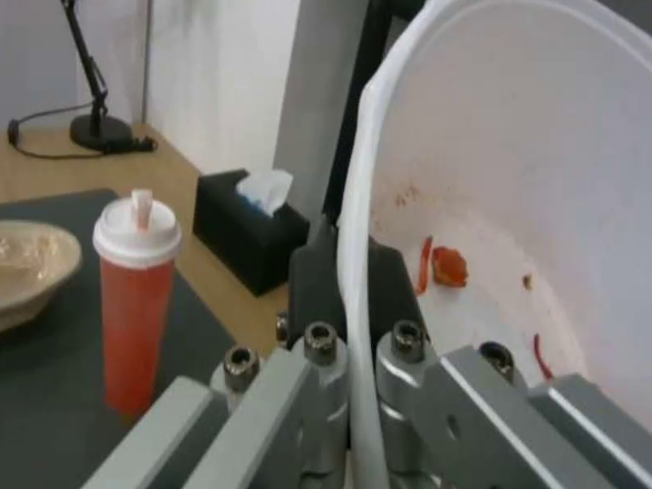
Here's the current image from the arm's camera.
1. Does the camera see pixel <326, 175> at a greater distance than the inner wall at <514, 133>? Answer yes or no.
Yes
2. From where the camera stands, is pixel <167, 201> or pixel <153, 75> closer?
pixel <167, 201>
3. Let me know the depth of pixel <103, 153>. Answer in centimetres. No need to be exact. Just the number.
92
4. At what distance from the camera does pixel <83, 75> appear? Answer in centimetres. No need to be exact. Just the number.
130
5. Say the depth of pixel <477, 51>. Answer in centimetres. No need to be exact. Just the number.
17
6. Find the distance between the inner wall at <514, 133> and pixel <477, 51>. Answer in centimetres. No need to be exact. Just the number.
5
7. Where along the depth axis is pixel <110, 297>, counting from the camera? Answer in centimetres. No need to be exact. Just the number.
40
8. how far apart pixel <103, 153> and pixel <110, 297>
Answer in centimetres. No need to be exact. Just the number.
64
